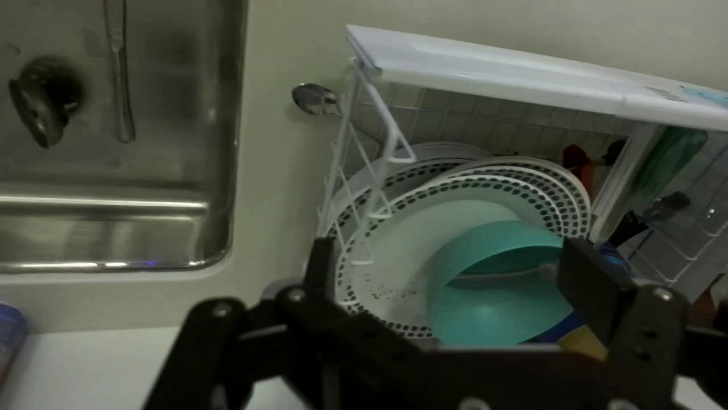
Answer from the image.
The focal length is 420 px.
How much farther from the camera is point x=155, y=185 than point x=571, y=41?
[1] 1.3 inches [2] 5.9 inches [3] 2.8 inches
Answer: 2
Is it the case that point x=664, y=104 is closer to the camera than point x=116, y=254?
[1] No [2] Yes
Answer: 2
how far away is point x=571, y=41 from point x=116, y=254
[1] 48.8 inches [2] 101.3 inches [3] 11.3 inches [4] 23.5 inches
Answer: 4
